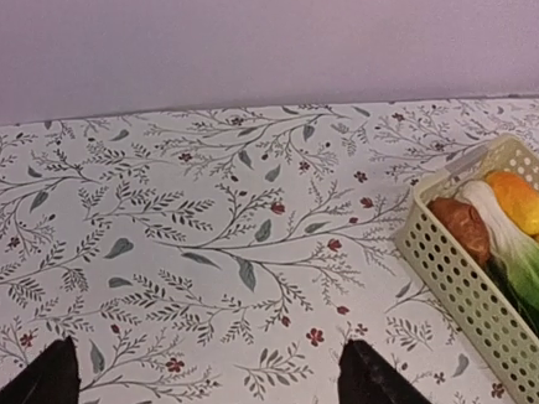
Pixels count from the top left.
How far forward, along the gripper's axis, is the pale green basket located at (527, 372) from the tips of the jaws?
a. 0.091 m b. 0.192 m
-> a
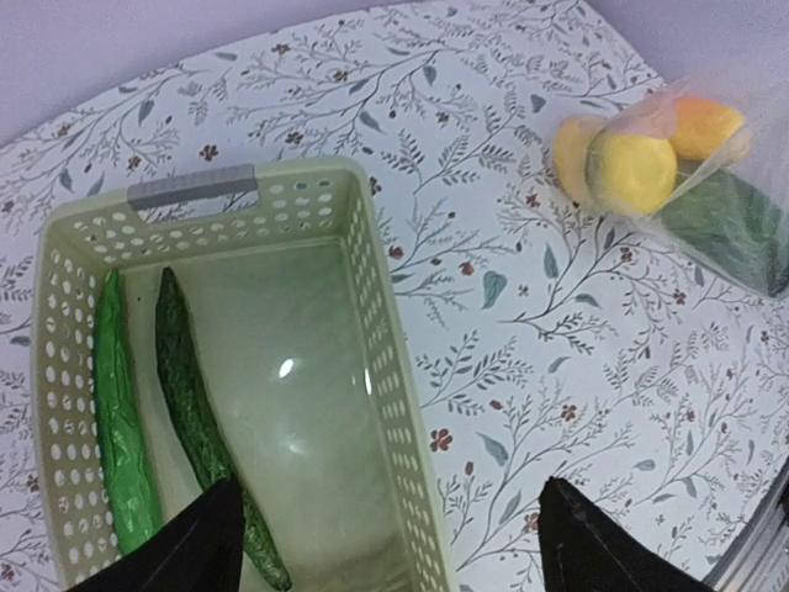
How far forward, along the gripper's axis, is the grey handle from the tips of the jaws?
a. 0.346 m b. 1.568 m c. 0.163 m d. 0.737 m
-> c
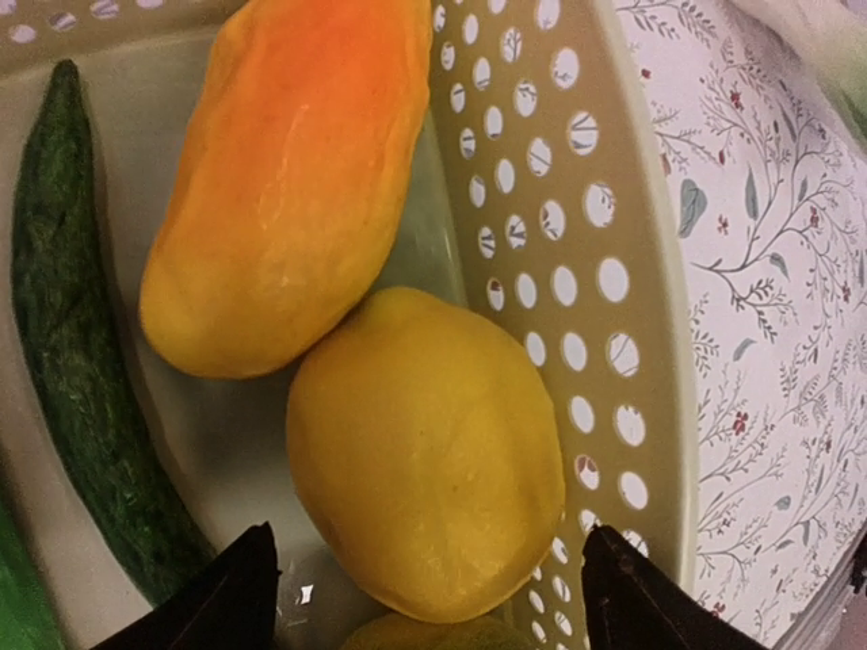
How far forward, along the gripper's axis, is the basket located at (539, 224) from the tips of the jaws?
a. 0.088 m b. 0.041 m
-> b
